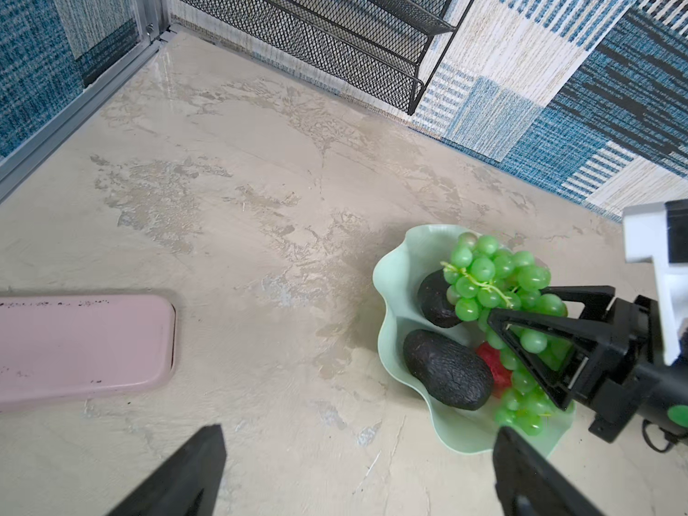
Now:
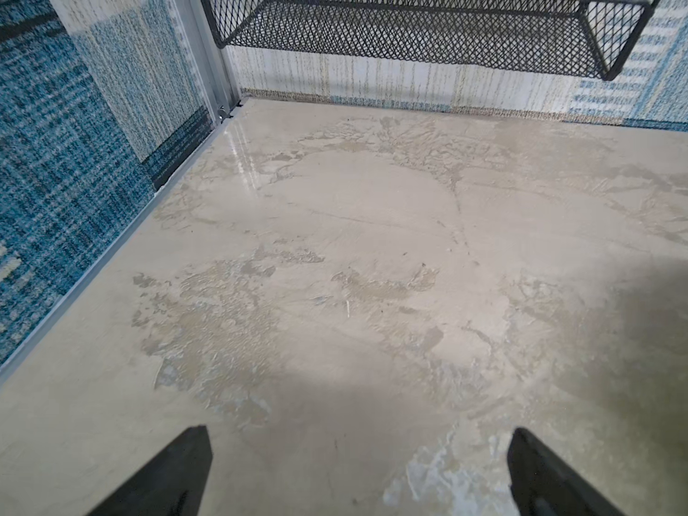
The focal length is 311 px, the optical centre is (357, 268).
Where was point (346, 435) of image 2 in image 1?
[233, 264]
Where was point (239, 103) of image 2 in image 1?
[169, 28]
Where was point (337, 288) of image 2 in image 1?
[238, 194]
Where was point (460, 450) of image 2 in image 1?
[289, 276]
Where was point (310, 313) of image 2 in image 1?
[219, 204]
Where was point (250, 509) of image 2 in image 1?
[180, 285]
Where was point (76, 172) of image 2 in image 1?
[24, 57]
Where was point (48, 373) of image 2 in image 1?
[35, 204]
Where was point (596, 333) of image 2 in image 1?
[369, 243]
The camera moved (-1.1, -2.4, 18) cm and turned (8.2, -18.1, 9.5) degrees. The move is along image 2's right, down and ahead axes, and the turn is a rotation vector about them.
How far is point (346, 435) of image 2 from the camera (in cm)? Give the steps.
Same point in image 1: (233, 264)
Lens distortion: small, but non-square pixels can throw off triangulation
Depth ≈ 15.9 cm
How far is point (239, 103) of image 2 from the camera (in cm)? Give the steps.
Same point in image 1: (169, 28)
Lens distortion: small, but non-square pixels can throw off triangulation
Depth ≈ 41.6 cm
